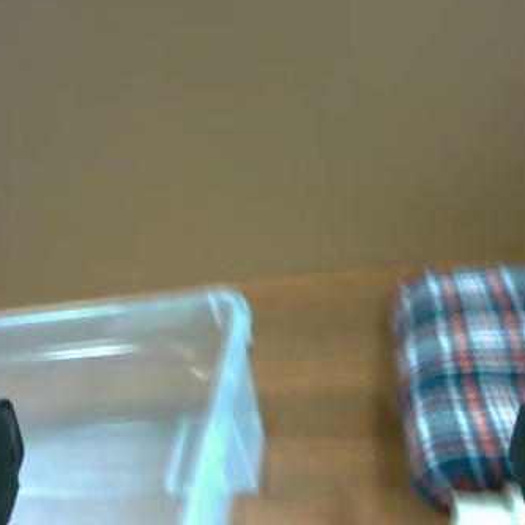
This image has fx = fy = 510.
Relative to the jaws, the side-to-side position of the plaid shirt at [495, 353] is 6.5 inches to the right.
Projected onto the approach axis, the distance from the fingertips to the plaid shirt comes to 9.8 inches.
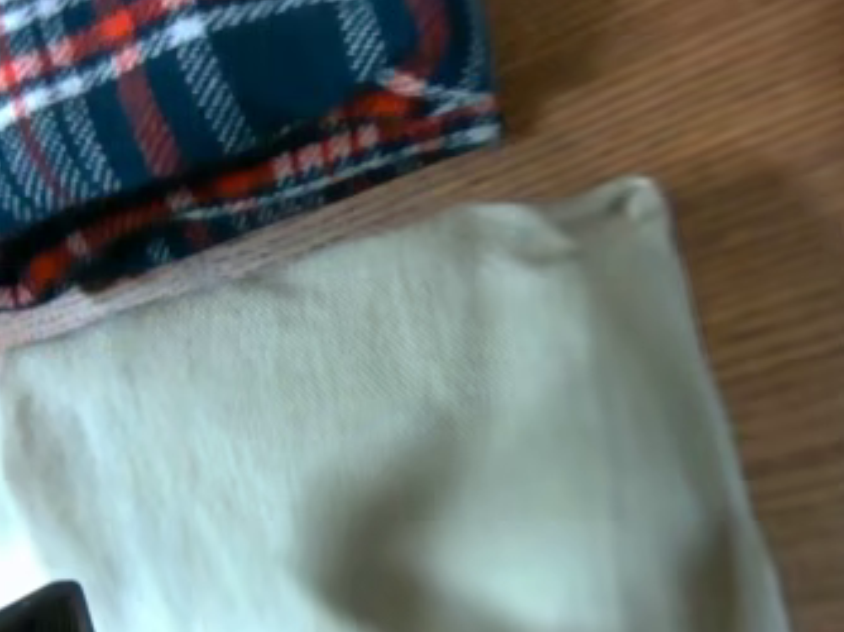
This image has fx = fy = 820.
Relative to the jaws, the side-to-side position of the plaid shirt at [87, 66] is 2.7 inches to the left.
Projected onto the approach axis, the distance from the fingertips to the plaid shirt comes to 2.6 inches.
